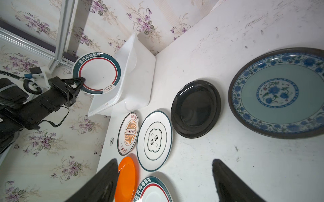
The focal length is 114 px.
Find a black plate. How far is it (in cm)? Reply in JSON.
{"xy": [195, 109], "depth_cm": 31.1}
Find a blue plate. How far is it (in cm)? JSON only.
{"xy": [278, 92], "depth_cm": 20.1}
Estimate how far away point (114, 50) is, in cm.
67.4
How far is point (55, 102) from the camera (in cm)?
35.3
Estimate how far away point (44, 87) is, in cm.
38.1
